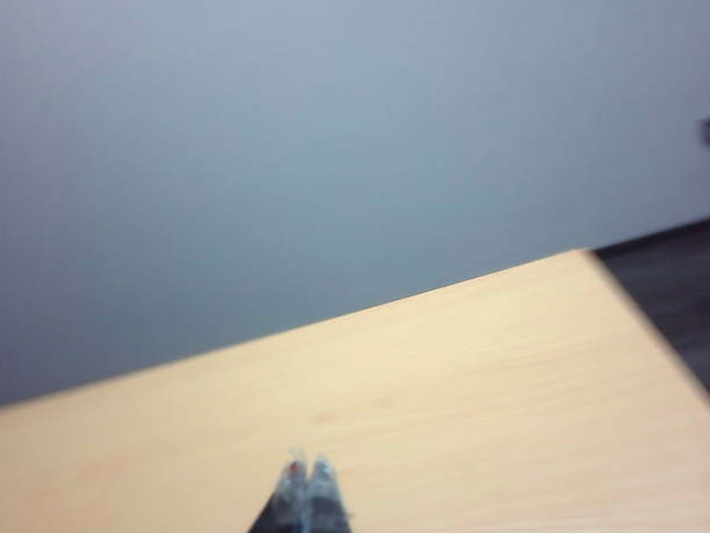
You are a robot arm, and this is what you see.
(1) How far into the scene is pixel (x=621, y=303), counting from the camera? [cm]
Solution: 55.5 centimeters
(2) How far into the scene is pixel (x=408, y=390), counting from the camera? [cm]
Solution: 55.3 centimeters
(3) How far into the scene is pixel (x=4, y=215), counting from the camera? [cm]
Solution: 180.5 centimeters
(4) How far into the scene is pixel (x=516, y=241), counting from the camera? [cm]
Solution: 185.7 centimeters
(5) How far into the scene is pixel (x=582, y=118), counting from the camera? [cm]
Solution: 167.2 centimeters
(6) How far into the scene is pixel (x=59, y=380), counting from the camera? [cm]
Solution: 224.1 centimeters
